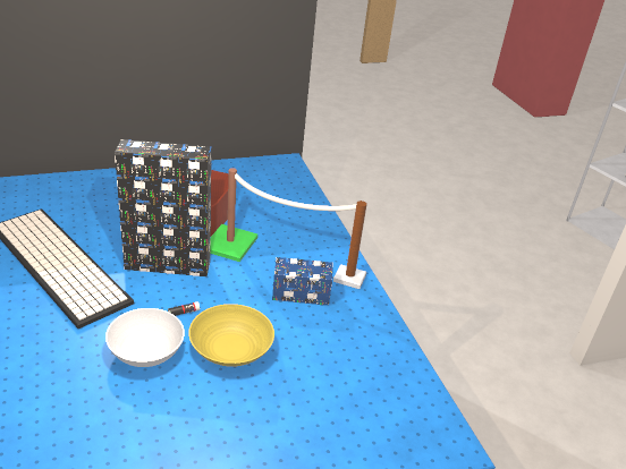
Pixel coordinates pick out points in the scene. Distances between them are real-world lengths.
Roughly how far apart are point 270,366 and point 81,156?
34.59 inches

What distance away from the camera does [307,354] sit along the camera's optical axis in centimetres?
135.0

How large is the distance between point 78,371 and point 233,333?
0.307m

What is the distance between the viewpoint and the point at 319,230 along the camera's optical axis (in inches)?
67.24

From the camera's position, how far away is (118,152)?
133.6 centimetres

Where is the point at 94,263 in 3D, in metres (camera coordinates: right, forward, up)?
(-0.488, 1.492, -0.065)

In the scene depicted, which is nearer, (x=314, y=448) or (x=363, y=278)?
(x=314, y=448)

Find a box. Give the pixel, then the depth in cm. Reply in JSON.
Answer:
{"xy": [302, 281], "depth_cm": 143.9}

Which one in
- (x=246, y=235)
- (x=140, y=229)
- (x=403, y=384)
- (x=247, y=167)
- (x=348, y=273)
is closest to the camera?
(x=403, y=384)

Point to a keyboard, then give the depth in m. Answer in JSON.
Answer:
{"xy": [61, 267], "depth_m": 1.463}

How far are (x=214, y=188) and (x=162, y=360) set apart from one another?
62.3 centimetres

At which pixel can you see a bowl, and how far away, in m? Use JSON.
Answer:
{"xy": [145, 337], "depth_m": 1.334}

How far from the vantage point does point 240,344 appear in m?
1.345

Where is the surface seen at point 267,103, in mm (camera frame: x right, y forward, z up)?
(-129, 1904, 367)

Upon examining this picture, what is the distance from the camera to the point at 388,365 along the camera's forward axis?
1348mm

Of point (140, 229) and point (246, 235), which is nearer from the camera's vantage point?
point (140, 229)

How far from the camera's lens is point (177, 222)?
4.694ft

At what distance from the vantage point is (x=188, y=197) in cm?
139.5

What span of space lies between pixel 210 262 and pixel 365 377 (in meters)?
0.467

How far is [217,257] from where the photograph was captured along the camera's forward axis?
1576mm
